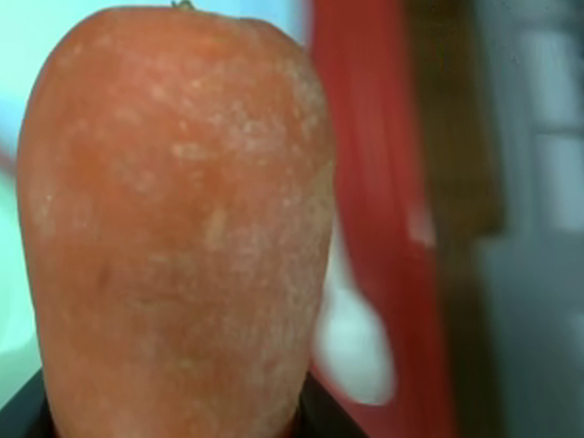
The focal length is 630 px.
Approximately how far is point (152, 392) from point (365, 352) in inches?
10.41

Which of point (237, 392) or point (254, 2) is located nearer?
point (237, 392)

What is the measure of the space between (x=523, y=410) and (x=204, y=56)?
0.34m

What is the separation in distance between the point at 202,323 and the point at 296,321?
0.038ft

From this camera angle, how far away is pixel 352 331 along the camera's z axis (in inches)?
12.60

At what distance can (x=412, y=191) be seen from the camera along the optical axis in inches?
13.44

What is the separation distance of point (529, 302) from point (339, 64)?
0.508 feet

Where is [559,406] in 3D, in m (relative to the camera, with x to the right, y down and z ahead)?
(0.126, 0.089, 0.332)

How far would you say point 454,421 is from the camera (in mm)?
353

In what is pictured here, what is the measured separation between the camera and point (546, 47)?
320mm

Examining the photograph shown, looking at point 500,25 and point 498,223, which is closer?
point 500,25

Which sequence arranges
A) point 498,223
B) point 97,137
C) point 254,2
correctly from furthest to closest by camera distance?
point 498,223 → point 254,2 → point 97,137

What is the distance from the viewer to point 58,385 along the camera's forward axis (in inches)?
2.74

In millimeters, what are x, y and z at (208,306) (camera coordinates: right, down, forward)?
(-9, 9, 63)

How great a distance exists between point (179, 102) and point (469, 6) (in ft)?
1.16

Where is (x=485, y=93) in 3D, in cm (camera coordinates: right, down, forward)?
(10.7, -7.2, 37.4)

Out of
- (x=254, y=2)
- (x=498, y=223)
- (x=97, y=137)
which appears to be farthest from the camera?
(x=498, y=223)

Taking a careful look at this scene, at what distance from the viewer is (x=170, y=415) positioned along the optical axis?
0.221ft

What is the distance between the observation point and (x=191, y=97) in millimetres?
59

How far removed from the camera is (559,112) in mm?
319

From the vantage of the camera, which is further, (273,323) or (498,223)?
(498,223)

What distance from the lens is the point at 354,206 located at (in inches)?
13.21
